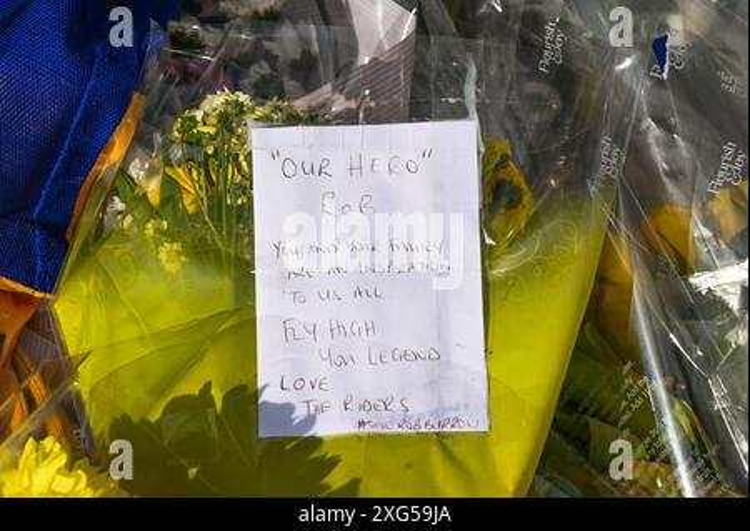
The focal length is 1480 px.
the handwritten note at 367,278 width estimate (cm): 14.7
